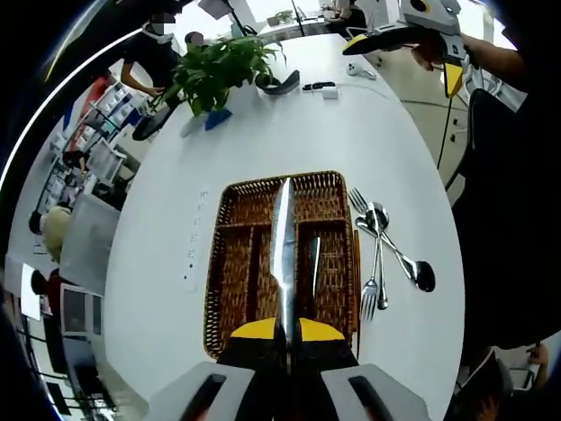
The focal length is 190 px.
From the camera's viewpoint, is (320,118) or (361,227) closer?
(361,227)

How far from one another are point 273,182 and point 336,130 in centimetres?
23.5

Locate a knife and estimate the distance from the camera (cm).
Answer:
(281, 254), 12.1 cm

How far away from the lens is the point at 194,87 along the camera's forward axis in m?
0.468

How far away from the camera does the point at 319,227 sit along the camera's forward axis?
0.325 metres

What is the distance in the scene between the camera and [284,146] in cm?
48.1

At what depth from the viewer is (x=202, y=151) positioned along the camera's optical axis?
0.603 metres

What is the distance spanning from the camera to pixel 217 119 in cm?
65.0

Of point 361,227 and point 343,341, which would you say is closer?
point 343,341

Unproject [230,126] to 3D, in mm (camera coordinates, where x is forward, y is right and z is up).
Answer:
(617, -178, 301)

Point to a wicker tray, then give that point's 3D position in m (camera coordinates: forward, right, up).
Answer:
(226, 263), at (0.371, -0.113, -0.108)

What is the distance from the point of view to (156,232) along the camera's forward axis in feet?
1.653

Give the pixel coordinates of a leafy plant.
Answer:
(215,69)

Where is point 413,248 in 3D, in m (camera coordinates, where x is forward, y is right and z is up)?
(0.277, 0.241, -0.064)

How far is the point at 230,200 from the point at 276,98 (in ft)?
1.477

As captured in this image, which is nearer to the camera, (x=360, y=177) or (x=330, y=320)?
(x=330, y=320)

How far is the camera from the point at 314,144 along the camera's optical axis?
45.4 cm

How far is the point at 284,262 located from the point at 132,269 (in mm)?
645

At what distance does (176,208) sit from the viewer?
1.682ft

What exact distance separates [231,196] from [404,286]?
39.7cm
